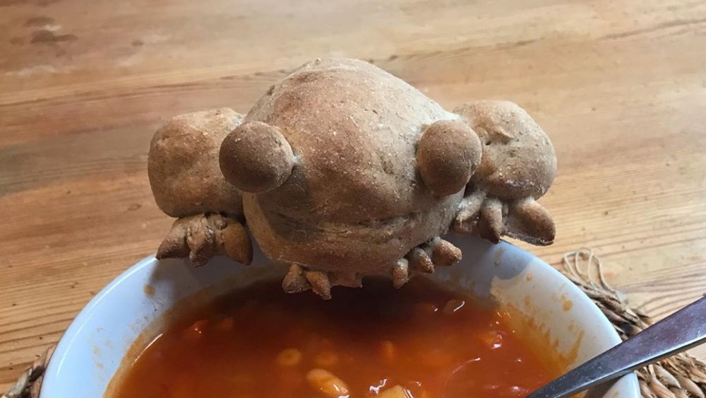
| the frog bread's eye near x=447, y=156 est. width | 19 mm |
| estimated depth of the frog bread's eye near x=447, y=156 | 318 mm |
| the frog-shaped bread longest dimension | 123 mm |
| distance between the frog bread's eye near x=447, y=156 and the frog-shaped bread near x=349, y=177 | 29 mm |
